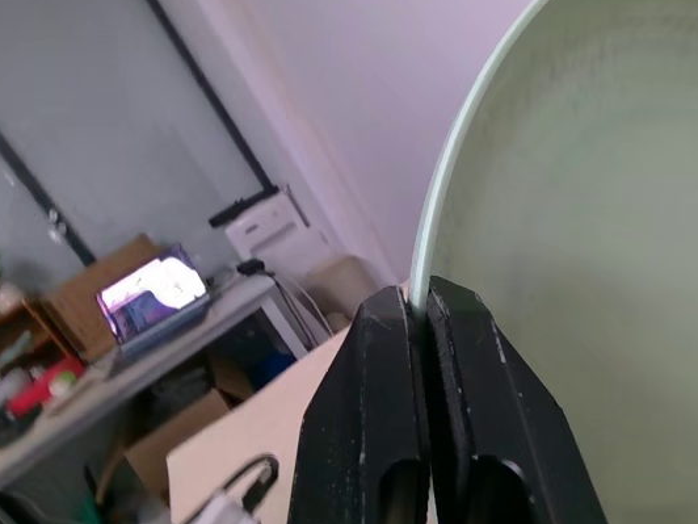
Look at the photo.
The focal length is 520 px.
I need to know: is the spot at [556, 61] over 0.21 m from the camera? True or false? False
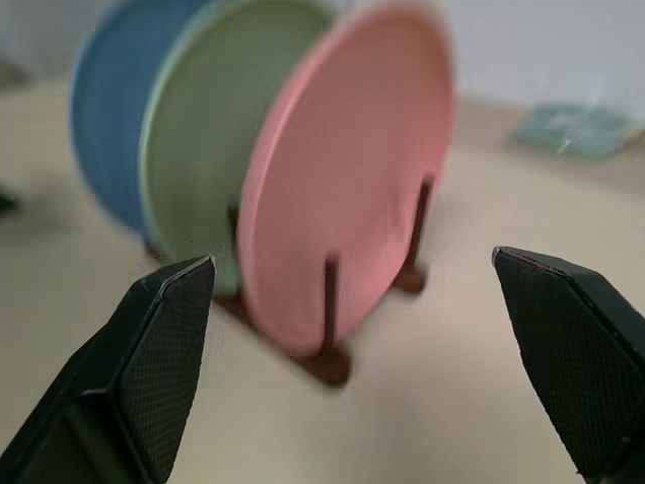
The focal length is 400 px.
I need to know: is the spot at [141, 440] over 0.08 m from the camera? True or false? False
